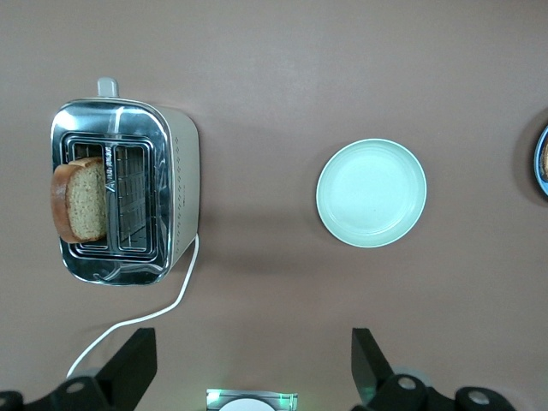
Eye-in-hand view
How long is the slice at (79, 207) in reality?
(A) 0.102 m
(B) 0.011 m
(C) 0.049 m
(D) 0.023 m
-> (A) 0.102 m
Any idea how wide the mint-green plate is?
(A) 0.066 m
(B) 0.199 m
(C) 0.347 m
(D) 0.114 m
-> (B) 0.199 m
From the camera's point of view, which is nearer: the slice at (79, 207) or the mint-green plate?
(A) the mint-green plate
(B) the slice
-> (B) the slice
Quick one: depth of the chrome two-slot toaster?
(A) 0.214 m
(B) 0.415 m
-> (B) 0.415 m
